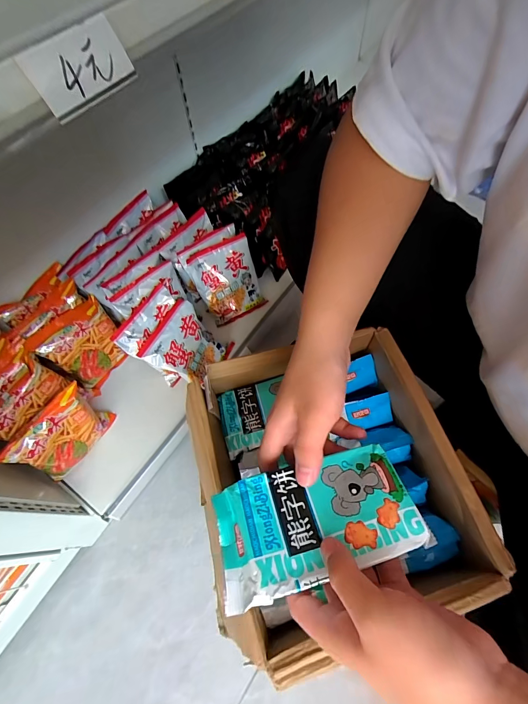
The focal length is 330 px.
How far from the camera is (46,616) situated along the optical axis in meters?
0.57

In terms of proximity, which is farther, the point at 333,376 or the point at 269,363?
the point at 269,363

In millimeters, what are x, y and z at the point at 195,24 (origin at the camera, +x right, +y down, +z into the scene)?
(-58, -279, 282)

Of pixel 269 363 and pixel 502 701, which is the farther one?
pixel 269 363

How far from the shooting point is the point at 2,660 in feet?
1.76

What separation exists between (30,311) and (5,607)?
46.3 centimetres

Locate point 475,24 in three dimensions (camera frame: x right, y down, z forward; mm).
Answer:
(124, -193, 195)

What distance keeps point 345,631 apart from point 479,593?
0.16 meters

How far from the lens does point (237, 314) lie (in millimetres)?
693

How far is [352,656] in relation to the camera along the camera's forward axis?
19.8cm

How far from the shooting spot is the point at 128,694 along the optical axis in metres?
0.51

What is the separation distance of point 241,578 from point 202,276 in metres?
0.53

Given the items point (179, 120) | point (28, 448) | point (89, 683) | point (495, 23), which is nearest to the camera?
point (495, 23)

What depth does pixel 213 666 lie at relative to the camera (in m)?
0.53

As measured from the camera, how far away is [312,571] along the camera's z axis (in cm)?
23.5

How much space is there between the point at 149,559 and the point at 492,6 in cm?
78.7

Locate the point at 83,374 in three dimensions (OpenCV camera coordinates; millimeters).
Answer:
(-328, 41, 594)

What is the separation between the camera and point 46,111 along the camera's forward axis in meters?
0.22

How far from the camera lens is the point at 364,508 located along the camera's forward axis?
0.26m

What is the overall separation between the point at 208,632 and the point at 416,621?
518 mm

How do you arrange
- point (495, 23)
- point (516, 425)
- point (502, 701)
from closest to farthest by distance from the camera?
1. point (502, 701)
2. point (495, 23)
3. point (516, 425)

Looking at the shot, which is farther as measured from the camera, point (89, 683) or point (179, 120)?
point (179, 120)

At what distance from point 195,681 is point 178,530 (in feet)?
0.72
